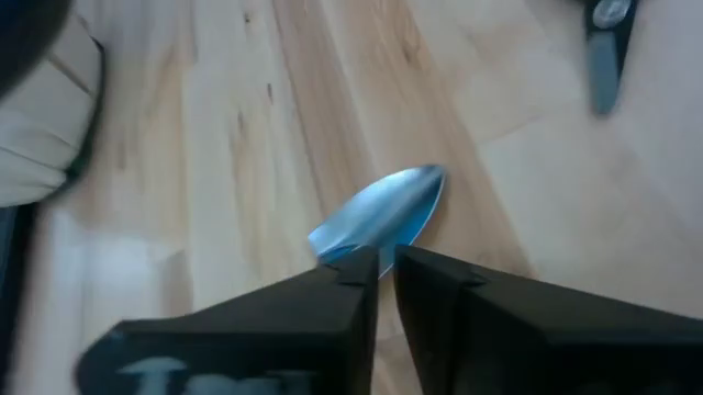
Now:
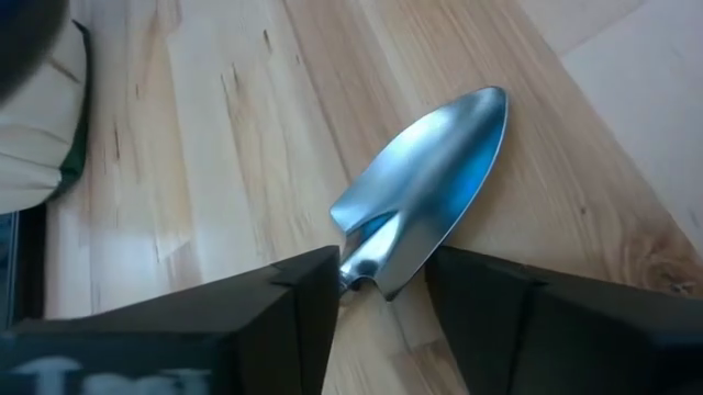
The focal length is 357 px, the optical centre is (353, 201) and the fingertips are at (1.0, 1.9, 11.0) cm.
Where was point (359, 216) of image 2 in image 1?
[330, 245]
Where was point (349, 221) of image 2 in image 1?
[321, 247]
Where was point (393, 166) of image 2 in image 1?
[359, 211]
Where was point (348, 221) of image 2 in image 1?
[320, 247]
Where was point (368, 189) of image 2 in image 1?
[337, 225]
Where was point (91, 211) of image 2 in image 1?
[90, 213]
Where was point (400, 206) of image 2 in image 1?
[361, 242]
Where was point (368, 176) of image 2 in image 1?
[340, 215]
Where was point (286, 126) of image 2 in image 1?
[278, 165]
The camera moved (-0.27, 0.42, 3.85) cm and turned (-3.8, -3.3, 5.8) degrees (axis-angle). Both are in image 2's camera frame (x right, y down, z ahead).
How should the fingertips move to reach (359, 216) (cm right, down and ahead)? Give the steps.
Match in image 1: (330, 245)
Lens distortion: small
With the camera's turn undone = (330, 245) rotated by (3.8, 3.3, -5.8) degrees = (354, 222)
Shift in y = 222 - 216 = 6 px, too small to triangulate
Depth ≈ 11.2 cm
Right of the camera = (x - centre x) * depth / focal length = (359 - 353) * 11.2 / 357 = 0.2 cm
Down from the camera = (y - centre y) * depth / focal length = (216 - 201) * 11.2 / 357 = 0.5 cm
Offset = (right, down, depth) - fingertips = (0.2, 0.5, 11.2) - (1.0, 1.9, 11.0) = (-0.8, -1.4, 0.2) cm
Would the fingertips close on that exact spot? maybe
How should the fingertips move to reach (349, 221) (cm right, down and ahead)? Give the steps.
Match in image 1: (321, 247)
Lens distortion: small
With the camera's turn undone = (321, 247) rotated by (3.8, 3.3, -5.8) degrees = (345, 225)
Shift in x = 345 - 349 = -4 px, too small to triangulate
Depth ≈ 11.4 cm
Right of the camera = (x - centre x) * depth / focal length = (349 - 353) * 11.4 / 357 = -0.1 cm
Down from the camera = (y - centre y) * depth / focal length = (221 - 201) * 11.4 / 357 = 0.6 cm
Offset = (right, down, depth) - fingertips = (-0.1, 0.6, 11.4) - (1.0, 1.9, 11.0) = (-1.1, -1.3, 0.4) cm
Would the fingertips close on that exact spot? maybe
